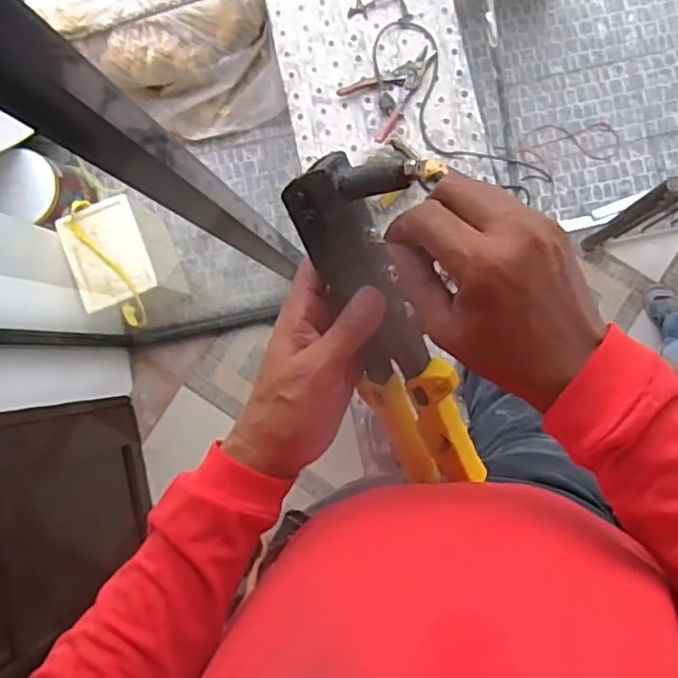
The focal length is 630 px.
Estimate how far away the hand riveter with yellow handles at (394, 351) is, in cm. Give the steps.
Endpoints: (365, 162), (411, 481)
Real span ≈ 20.0 cm
Span in the image = √((411 - 365)² + (481 - 162)²) = 322 px
Distance = focal length × real span / span in the image = 630 × 20.0 / 322 = 39.1 cm
